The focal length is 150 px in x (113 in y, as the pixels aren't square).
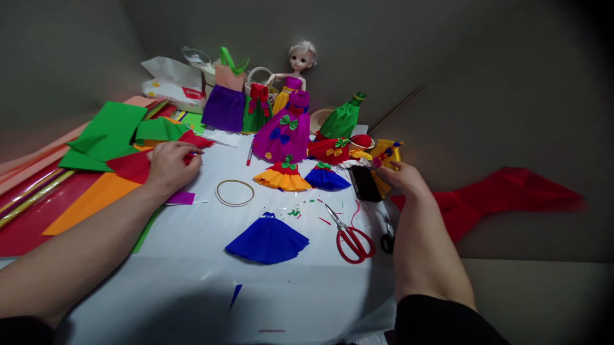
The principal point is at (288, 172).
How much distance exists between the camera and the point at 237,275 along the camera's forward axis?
25.1cm

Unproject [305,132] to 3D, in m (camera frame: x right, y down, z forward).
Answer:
(0.043, -0.136, 0.383)

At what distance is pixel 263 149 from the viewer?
41.9 centimetres

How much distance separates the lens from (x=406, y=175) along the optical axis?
0.331 metres

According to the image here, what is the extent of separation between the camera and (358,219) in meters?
0.393

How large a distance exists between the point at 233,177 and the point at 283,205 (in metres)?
0.154

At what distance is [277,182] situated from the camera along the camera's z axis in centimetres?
37.4

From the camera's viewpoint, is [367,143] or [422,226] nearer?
[422,226]

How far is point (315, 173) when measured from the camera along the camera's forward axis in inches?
16.80

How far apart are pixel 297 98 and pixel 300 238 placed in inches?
15.32

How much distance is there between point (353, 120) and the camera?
42.7cm

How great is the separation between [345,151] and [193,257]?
49.5cm

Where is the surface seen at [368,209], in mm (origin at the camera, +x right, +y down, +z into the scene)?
(229, 139, 426)

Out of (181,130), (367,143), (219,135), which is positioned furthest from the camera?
(367,143)

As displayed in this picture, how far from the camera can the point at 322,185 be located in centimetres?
40.7

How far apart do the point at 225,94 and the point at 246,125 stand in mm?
113

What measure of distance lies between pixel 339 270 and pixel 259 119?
1.782ft

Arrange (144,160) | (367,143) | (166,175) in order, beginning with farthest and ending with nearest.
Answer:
(367,143) > (144,160) > (166,175)

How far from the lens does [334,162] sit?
499 mm

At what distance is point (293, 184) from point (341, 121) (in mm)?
278

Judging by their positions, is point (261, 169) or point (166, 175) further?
point (261, 169)

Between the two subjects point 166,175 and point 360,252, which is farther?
point 360,252

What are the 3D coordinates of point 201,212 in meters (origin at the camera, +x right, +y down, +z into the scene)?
(-0.175, 0.105, 0.298)
